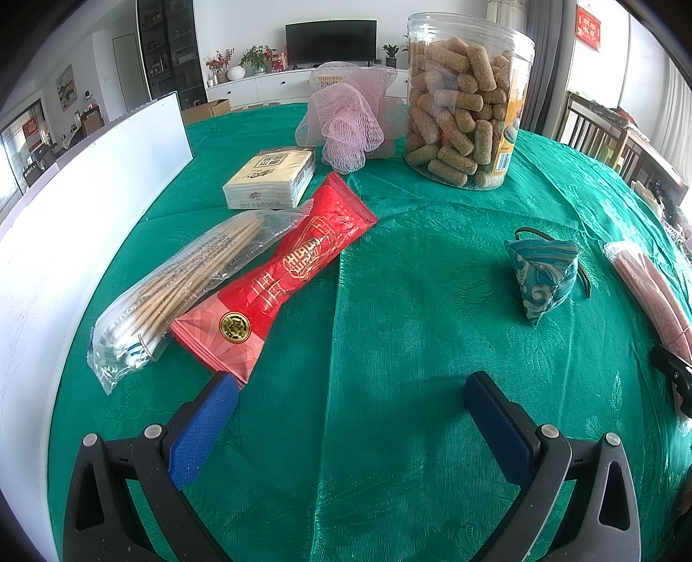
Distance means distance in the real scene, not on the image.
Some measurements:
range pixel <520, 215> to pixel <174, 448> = 26.4 cm
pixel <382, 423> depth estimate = 10.2 cm
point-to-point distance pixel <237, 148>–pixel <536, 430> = 36.3 cm
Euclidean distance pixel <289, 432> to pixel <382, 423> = 3.9 cm
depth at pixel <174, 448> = 5.6 cm
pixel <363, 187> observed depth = 20.3 cm
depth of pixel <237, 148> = 27.0 cm
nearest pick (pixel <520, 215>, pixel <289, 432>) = Pixel <289, 432>
